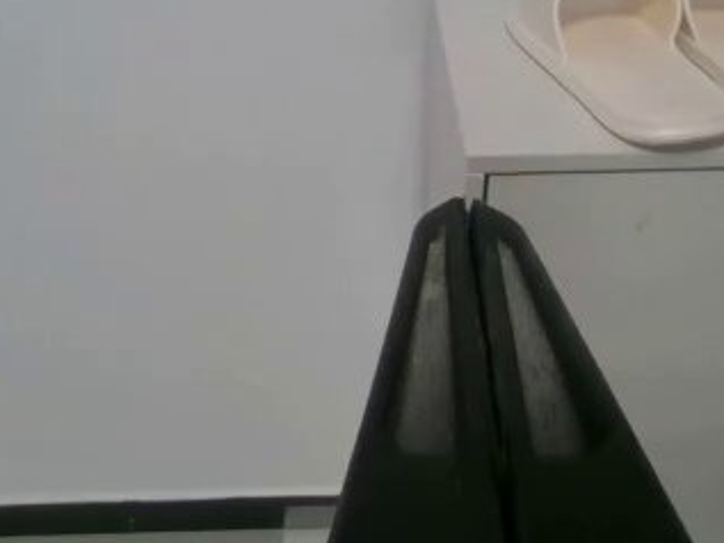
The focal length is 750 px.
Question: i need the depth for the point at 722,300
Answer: around 0.352 m

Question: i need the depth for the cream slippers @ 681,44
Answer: around 0.357 m

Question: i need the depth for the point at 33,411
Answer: around 0.739 m

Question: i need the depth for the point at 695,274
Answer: around 0.342 m

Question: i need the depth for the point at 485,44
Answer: around 0.386 m

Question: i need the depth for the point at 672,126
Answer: around 0.293 m

